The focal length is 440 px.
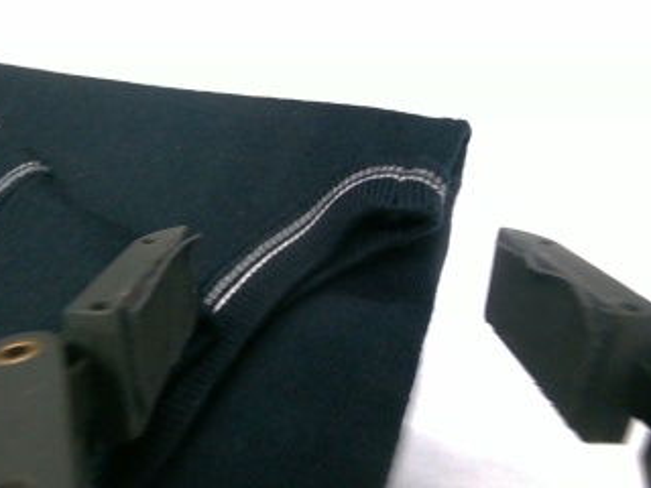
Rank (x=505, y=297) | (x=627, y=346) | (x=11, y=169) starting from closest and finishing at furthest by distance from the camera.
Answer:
1. (x=627, y=346)
2. (x=505, y=297)
3. (x=11, y=169)

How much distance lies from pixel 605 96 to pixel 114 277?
0.877ft

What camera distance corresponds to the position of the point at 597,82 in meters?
0.256

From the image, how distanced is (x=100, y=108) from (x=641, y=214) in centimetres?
25.4

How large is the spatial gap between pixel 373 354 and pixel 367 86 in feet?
0.578

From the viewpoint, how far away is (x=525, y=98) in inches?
9.68

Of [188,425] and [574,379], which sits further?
[188,425]

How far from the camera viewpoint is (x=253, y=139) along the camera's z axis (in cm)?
19.8

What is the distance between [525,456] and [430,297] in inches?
2.12

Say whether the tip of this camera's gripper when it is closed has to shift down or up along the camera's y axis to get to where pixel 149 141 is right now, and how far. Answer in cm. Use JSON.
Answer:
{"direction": "up", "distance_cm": 5.5}

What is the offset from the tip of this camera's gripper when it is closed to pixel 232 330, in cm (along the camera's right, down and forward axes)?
(-3.0, 1.9, 1.4)

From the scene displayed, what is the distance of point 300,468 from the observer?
0.103m

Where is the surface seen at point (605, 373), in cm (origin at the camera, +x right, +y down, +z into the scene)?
(4.4, 2.1, 7.2)

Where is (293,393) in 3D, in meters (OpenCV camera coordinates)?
(-0.009, 0.040, 0.119)

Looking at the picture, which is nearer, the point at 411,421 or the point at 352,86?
the point at 411,421

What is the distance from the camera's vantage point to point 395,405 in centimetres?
12.0

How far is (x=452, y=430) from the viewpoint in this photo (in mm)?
134

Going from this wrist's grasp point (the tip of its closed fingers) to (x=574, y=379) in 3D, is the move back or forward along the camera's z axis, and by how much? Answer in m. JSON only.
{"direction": "back", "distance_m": 0.037}

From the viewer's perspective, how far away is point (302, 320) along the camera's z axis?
141 mm

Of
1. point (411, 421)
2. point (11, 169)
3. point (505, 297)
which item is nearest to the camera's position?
point (505, 297)

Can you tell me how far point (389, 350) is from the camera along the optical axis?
0.442 feet

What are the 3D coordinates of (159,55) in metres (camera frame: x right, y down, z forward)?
(-0.111, -0.126, 0.289)

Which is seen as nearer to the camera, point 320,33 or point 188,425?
point 188,425

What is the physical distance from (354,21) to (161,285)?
28.8 centimetres

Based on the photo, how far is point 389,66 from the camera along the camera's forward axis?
27.2 cm

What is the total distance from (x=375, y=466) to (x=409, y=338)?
0.043m

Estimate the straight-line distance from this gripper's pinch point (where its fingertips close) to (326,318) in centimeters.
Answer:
3.4
